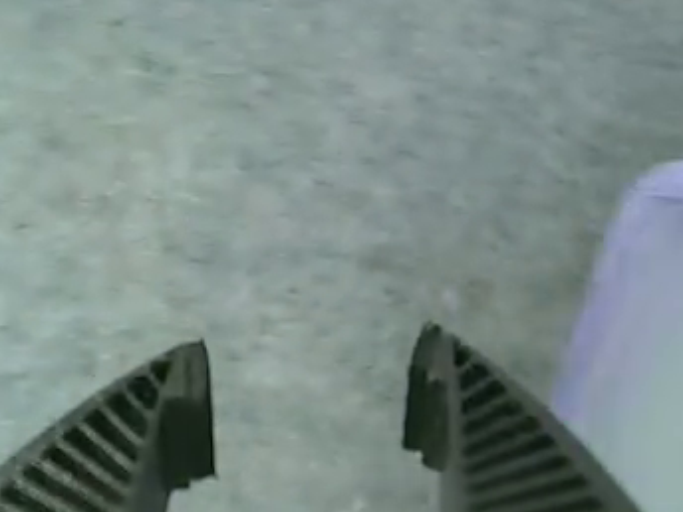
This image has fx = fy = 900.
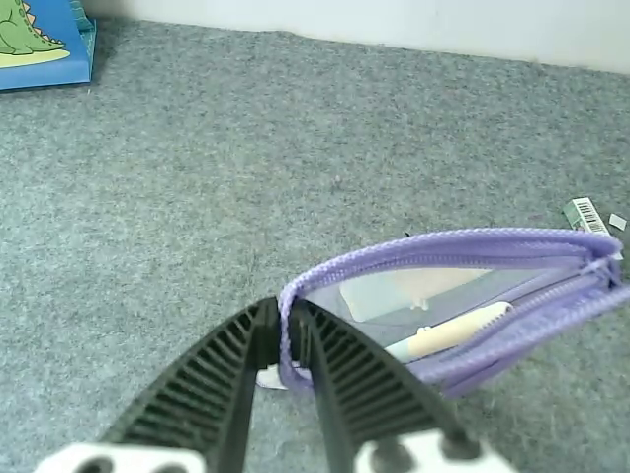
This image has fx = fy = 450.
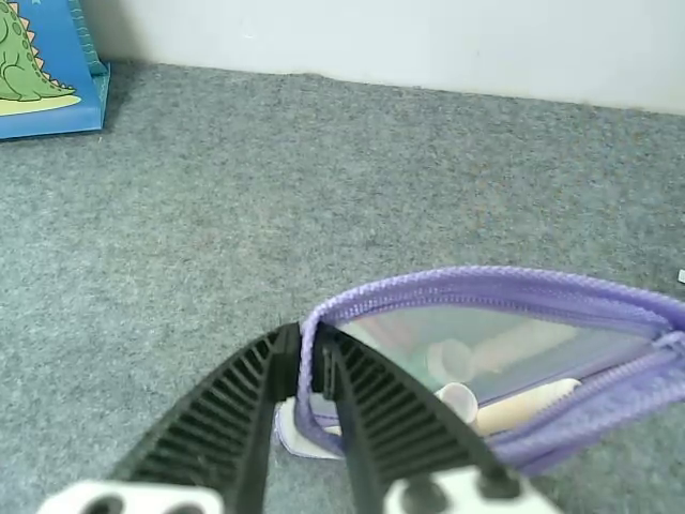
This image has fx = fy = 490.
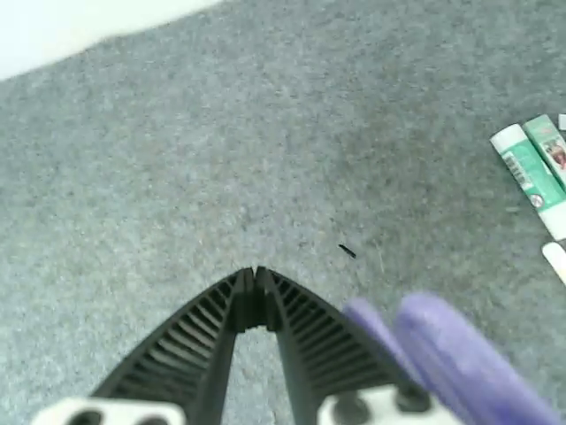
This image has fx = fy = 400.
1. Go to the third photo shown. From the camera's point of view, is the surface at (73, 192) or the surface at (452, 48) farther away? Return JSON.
{"answer": "surface at (452, 48)"}
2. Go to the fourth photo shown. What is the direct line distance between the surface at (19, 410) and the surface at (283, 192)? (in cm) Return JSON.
{"answer_cm": 23.8}
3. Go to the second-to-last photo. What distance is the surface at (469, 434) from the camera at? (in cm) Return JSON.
{"answer_cm": 8.9}
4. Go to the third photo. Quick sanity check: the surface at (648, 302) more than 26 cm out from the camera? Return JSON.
{"answer": false}
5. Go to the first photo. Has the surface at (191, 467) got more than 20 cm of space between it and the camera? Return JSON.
{"answer": false}
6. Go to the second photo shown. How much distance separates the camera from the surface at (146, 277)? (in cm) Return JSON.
{"answer_cm": 34.6}
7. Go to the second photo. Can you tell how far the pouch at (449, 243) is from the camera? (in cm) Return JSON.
{"answer_cm": 15.3}
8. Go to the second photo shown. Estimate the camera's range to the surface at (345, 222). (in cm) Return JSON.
{"answer_cm": 38.1}
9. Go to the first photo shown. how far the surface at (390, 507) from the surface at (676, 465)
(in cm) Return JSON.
{"answer_cm": 10.7}
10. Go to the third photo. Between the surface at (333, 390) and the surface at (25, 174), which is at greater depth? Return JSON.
{"answer": "surface at (25, 174)"}
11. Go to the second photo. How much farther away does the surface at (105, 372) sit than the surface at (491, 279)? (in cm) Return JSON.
{"answer_cm": 14.7}
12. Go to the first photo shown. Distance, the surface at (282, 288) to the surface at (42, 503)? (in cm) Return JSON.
{"answer_cm": 26.2}
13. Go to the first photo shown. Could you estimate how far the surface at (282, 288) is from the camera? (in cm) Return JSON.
{"answer_cm": 35.5}
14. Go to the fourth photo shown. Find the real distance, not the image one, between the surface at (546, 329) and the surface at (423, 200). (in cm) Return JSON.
{"answer_cm": 11.1}
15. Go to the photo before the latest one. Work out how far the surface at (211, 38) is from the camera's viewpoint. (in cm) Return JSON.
{"answer_cm": 50.0}
